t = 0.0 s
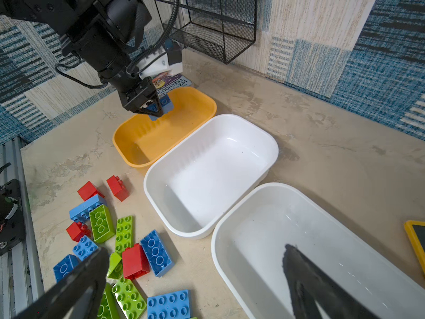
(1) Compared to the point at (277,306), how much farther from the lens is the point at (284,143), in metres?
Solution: 0.159 m
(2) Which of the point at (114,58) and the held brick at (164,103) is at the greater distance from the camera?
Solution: the held brick at (164,103)
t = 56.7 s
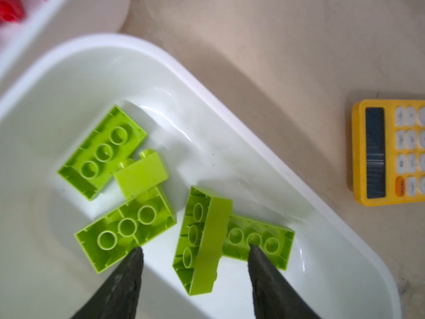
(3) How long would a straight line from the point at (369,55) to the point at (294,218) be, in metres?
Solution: 0.169 m
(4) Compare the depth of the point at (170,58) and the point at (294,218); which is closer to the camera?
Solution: the point at (170,58)
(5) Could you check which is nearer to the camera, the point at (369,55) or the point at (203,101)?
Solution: the point at (203,101)
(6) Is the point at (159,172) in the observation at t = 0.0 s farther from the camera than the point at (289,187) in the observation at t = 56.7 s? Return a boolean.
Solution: true
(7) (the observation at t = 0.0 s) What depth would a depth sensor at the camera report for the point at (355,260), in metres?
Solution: 0.263 m
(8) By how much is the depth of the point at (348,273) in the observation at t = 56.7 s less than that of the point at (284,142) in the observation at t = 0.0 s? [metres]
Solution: 0.291 m
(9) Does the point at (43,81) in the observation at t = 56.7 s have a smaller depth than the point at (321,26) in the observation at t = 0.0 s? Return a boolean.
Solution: true
